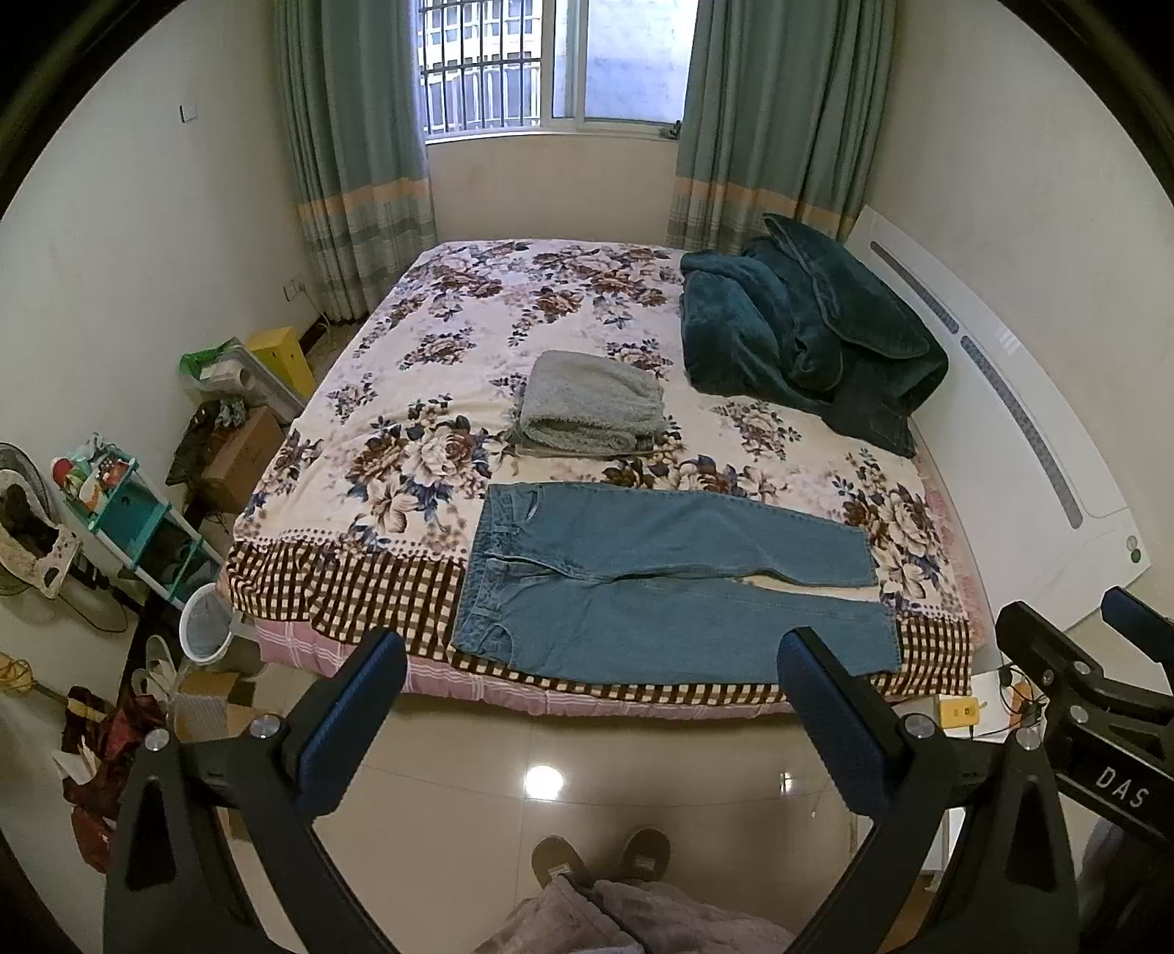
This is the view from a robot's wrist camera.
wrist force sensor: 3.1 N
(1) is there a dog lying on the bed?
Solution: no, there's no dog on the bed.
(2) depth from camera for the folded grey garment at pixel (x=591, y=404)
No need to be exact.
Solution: It's 97 centimeters away.
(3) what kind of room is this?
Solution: a bedroom
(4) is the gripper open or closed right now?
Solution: it's open
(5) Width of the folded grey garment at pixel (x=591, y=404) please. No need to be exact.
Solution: Approximately 33 centimeters.
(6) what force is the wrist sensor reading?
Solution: the wrist force sensor reads 3.1 N.
